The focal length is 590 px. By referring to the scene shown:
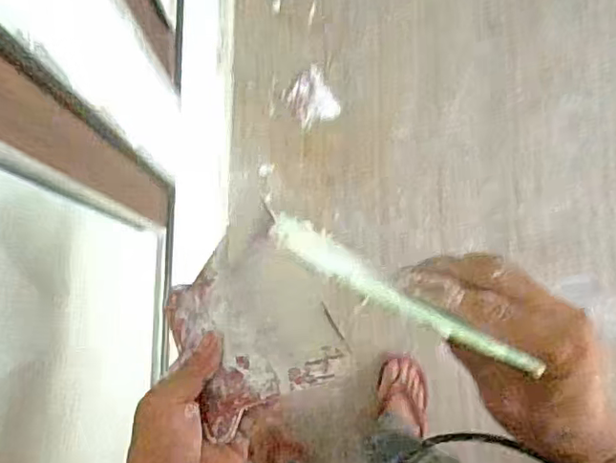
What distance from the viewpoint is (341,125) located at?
1.177 metres

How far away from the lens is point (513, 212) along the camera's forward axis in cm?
115.9

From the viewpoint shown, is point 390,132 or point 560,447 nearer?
point 560,447

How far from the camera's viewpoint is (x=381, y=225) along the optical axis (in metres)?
1.159

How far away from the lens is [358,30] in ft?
3.950

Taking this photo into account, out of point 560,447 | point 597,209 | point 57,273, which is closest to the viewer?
point 560,447

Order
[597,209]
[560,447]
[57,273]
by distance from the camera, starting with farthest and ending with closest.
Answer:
[597,209] → [57,273] → [560,447]

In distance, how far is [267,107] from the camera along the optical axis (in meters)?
1.188

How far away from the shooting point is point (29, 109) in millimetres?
483

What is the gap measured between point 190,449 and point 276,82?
0.939 m

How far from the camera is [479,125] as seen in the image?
46.27 inches

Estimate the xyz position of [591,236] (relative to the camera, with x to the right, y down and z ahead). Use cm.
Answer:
(54.2, 1.0, 112.4)

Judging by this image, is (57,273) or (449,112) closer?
(57,273)

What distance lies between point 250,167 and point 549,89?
0.606 metres

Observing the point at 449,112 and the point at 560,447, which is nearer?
the point at 560,447

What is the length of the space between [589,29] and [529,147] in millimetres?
258

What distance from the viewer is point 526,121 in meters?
1.159

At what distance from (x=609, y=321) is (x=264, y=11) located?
903mm

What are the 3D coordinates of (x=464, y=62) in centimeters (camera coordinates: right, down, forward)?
(32.0, -34.4, 120.2)

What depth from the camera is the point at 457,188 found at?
1.164 metres

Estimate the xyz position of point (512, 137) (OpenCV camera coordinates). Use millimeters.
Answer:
(404, -186, 1163)

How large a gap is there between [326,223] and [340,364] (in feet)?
0.895

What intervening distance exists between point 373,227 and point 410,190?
0.101m
